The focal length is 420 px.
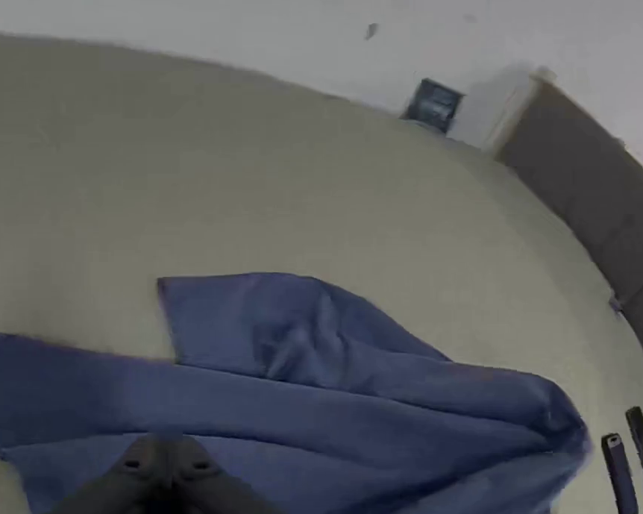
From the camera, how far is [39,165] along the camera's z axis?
38.5 cm

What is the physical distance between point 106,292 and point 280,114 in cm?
55.0

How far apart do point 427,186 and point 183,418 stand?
702 millimetres

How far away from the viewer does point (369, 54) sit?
103.9 cm

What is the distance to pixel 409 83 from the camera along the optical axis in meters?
1.145

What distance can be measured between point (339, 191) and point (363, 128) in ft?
1.094

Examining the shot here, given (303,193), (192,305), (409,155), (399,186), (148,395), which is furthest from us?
(409,155)

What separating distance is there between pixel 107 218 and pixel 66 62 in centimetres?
44.2

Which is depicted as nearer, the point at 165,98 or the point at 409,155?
the point at 165,98

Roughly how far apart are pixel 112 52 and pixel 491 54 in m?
1.064

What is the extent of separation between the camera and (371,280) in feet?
1.721

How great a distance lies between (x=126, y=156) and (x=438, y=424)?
17.68 inches

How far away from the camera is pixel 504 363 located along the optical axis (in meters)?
0.556

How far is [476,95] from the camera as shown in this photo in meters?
1.259

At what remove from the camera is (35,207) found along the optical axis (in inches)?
13.54

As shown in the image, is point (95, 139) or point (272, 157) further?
point (272, 157)

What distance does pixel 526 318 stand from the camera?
67.0cm

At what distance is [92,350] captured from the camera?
11.03 inches

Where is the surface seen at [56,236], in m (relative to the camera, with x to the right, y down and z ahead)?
(-0.241, -0.021, 0.334)

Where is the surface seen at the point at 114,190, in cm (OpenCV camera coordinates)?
(-22.1, -7.5, 41.6)

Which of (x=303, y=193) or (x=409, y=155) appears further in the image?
(x=409, y=155)

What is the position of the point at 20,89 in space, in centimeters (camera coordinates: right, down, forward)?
(-42.2, -25.8, 47.7)

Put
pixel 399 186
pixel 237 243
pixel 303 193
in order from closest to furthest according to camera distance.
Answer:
pixel 237 243
pixel 303 193
pixel 399 186
